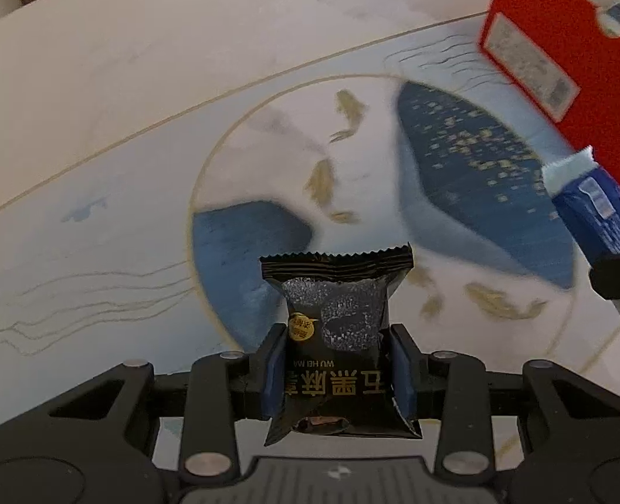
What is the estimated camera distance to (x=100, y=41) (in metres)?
0.34

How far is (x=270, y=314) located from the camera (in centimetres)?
22.7

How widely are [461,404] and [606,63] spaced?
0.28 m

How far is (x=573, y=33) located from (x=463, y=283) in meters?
0.20

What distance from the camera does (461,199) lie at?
0.26 meters

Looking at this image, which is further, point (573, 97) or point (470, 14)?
point (470, 14)

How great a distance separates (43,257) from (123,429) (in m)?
0.22

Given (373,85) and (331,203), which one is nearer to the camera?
(331,203)

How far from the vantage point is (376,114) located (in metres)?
0.30

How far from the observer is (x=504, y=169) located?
0.28 m

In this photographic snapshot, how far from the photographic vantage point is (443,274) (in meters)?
0.24

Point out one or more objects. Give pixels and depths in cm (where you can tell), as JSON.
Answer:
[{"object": "black snack packet", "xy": [339, 326], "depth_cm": 13.1}, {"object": "blue packet", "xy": [602, 214]}, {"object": "round table", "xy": [119, 84], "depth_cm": 30.8}]

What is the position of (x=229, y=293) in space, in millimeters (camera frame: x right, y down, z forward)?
(-43, 22, 232)

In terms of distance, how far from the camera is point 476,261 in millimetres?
244

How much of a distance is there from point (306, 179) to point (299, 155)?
1.9 centimetres

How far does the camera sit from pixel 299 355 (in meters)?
0.13

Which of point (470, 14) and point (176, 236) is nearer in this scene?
point (176, 236)

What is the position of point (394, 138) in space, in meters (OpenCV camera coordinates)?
(0.057, -0.077, 0.286)
